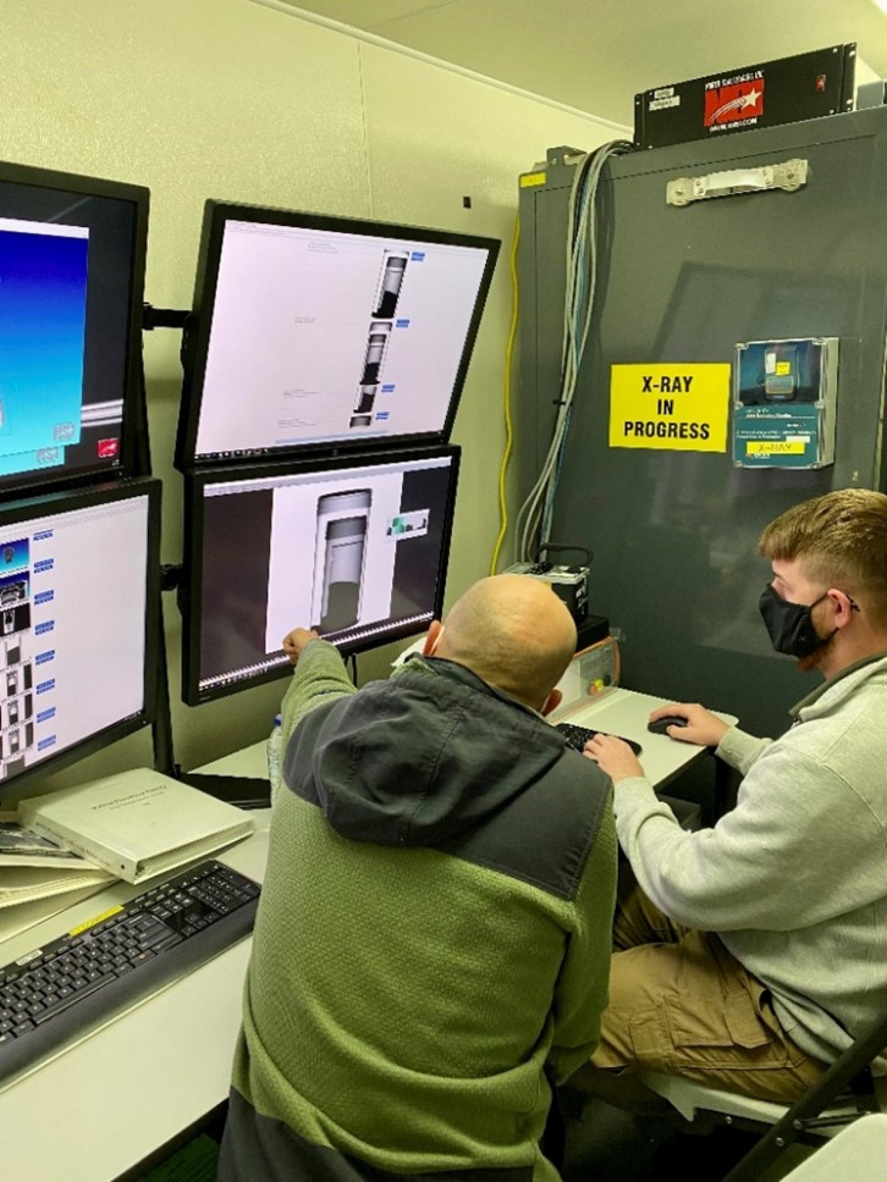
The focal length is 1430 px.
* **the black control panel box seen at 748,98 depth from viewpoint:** 270.3 centimetres.
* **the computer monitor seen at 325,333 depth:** 244.0 centimetres.
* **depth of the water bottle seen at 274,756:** 241.8 centimetres.
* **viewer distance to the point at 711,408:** 283.3 centimetres.
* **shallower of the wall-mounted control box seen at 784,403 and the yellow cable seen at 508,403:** The wall-mounted control box.
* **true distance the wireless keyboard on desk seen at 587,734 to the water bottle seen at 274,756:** 59.5 centimetres.
